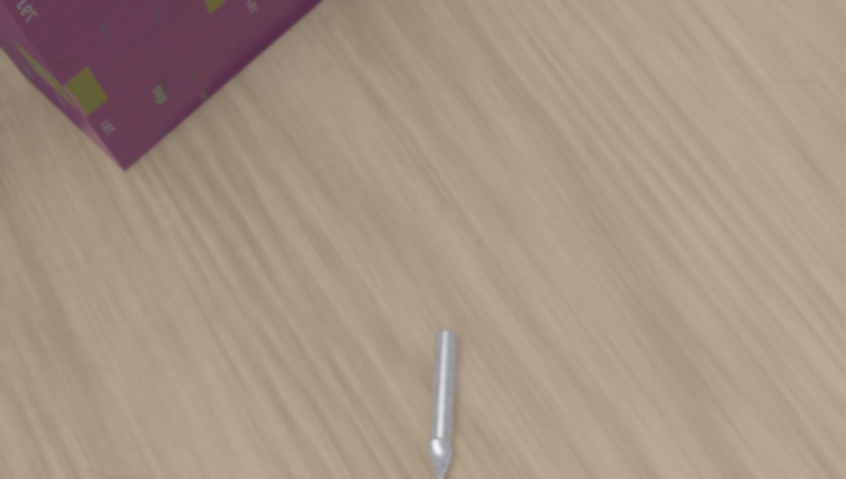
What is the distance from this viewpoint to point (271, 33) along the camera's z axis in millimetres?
330

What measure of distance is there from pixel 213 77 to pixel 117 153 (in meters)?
0.044

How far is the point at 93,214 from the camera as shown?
0.311 metres

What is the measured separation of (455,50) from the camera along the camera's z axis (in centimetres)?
33.7

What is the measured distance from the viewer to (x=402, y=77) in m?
0.332

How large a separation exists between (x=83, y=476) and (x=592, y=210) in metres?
0.192

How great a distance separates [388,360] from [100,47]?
0.437 feet

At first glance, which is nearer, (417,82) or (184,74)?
(184,74)

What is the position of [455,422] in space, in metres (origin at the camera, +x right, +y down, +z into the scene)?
(0.011, 0.060, 0.287)

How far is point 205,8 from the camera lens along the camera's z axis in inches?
11.32

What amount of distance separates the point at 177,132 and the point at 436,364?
12.9 centimetres

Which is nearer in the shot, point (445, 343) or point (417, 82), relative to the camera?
point (445, 343)

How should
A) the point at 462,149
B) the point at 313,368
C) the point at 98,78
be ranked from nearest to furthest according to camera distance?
the point at 98,78
the point at 313,368
the point at 462,149

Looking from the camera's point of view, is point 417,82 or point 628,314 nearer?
point 628,314

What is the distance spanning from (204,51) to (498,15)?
11.4cm

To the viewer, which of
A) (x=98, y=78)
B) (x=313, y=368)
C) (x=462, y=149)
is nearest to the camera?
(x=98, y=78)

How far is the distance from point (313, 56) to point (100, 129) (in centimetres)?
8.6

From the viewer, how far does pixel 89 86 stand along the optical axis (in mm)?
269

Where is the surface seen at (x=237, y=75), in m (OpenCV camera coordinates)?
(-0.070, -0.062, 0.331)

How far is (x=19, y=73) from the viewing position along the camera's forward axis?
1.084 ft

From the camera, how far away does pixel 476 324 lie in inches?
11.77

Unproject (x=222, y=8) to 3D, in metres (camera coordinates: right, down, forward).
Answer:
(-0.067, -0.078, 0.295)

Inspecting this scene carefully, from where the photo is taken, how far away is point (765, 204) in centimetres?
31.6
